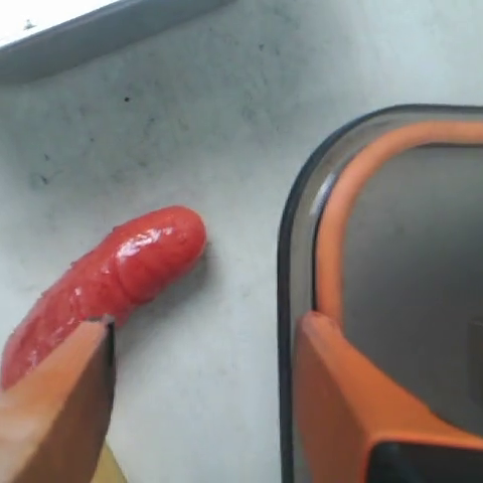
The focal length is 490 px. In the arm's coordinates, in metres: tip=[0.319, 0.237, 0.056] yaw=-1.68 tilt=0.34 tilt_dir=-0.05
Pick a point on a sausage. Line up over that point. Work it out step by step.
Sausage: at (104, 292)
Going straight down, the gripper lands at: (206, 300)
Gap right in the picture: about -0.035 m
Gap up in the picture: about 0.006 m
Picture right, in the arm's axes = (cos(yaw), sin(yaw)) = (cos(-1.68), sin(-1.68)) = (-0.109, -0.994)
Picture up, in the arm's axes = (-sin(yaw), cos(yaw)) = (0.994, -0.109)
Move = gap right * picture right + gap up * picture up = -0.035 * (-0.109, -0.994) + 0.006 * (0.994, -0.109) = (0.010, 0.034) m
New position = tip + move = (0.319, 0.237) + (0.010, 0.034) = (0.329, 0.271) m
Distance to move = sqrt(0.010^2 + 0.034^2) = 0.035 m
Lined up to begin with (within 0.02 m)? 0.035 >= 0.02, so no
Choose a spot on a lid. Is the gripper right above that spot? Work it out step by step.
Lid: at (421, 283)
Going straight down, the gripper lands at: (206, 300)
Gap right in the picture: about 0.080 m
Gap up in the picture: about 0.009 m
Picture right, in the arm's axes = (cos(yaw), sin(yaw)) = (cos(-1.68), sin(-1.68)) = (-0.109, -0.994)
Picture up, in the arm's axes = (-sin(yaw), cos(yaw)) = (0.994, -0.109)
Move = gap right * picture right + gap up * picture up = 0.080 * (-0.109, -0.994) + 0.009 * (0.994, -0.109) = (0.000, -0.081) m
New position = tip + move = (0.319, 0.237) + (0.000, -0.081) = (0.319, 0.156) m
Distance to move = sqrt(0.000^2 + (-0.081)^2) = 0.081 m
Lined up (within 0.02 m)? 0.081 >= 0.02, so no
